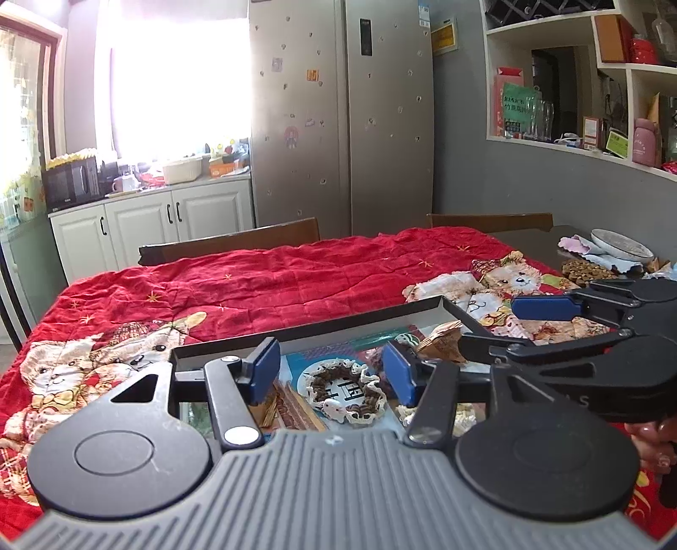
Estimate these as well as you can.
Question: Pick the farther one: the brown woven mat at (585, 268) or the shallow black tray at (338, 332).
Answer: I'd go with the brown woven mat.

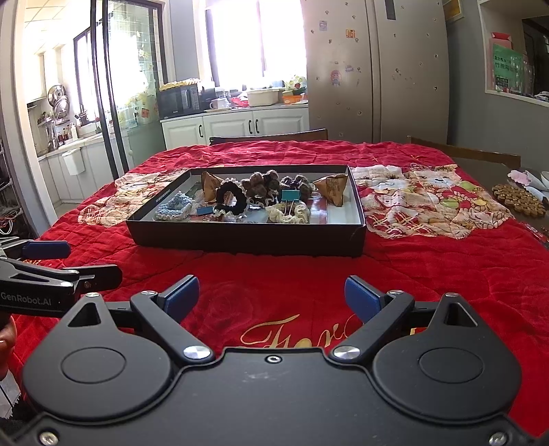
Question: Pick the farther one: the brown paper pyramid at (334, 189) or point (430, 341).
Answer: I'd go with the brown paper pyramid at (334, 189).

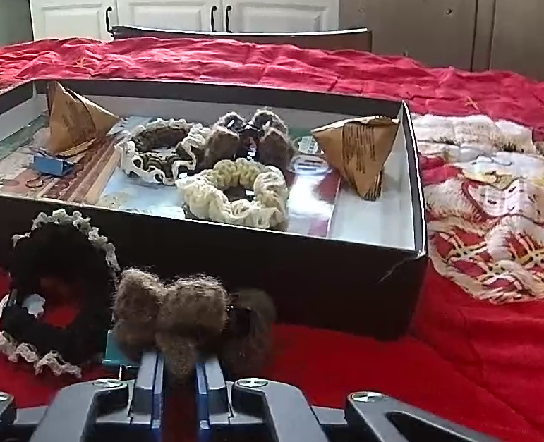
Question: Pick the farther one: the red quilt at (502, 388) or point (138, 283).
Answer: I'd go with the red quilt at (502, 388).

